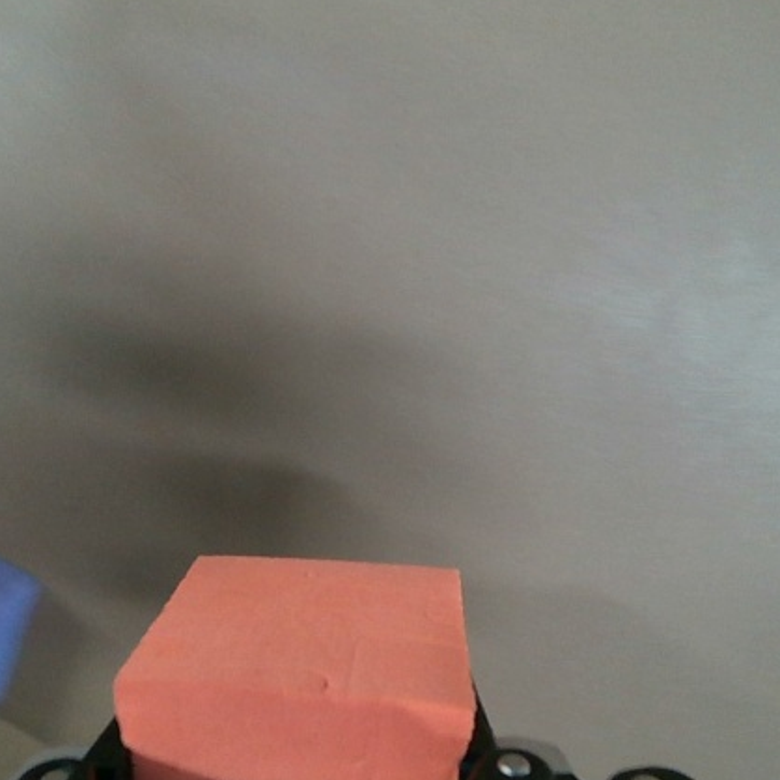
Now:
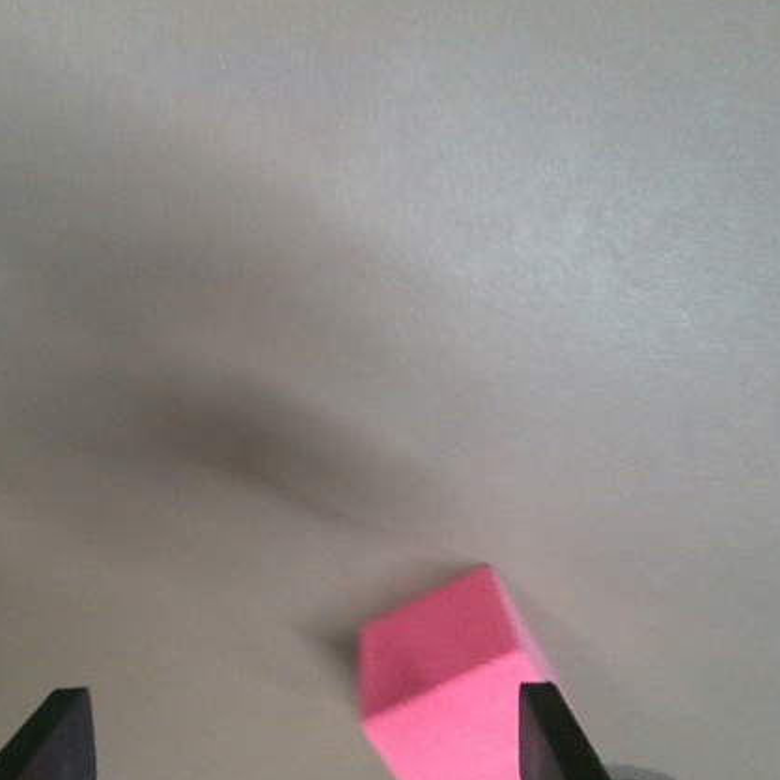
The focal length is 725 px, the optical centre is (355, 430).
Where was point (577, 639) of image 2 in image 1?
out of view
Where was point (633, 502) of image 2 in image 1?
out of view
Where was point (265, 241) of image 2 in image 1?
out of view
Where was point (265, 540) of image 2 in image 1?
out of view
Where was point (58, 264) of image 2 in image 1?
out of view
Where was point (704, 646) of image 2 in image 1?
out of view
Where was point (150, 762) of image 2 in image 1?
out of view
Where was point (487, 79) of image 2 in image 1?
out of view
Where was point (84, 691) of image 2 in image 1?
on the gripper
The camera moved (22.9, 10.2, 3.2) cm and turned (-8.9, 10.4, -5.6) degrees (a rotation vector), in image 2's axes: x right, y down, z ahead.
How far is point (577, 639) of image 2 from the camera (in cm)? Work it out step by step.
In image 1: out of view, so can't triangulate
Depth ~ 28.9 cm
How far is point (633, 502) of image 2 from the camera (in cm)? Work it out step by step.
In image 1: out of view, so can't triangulate
Depth ~ 27.3 cm
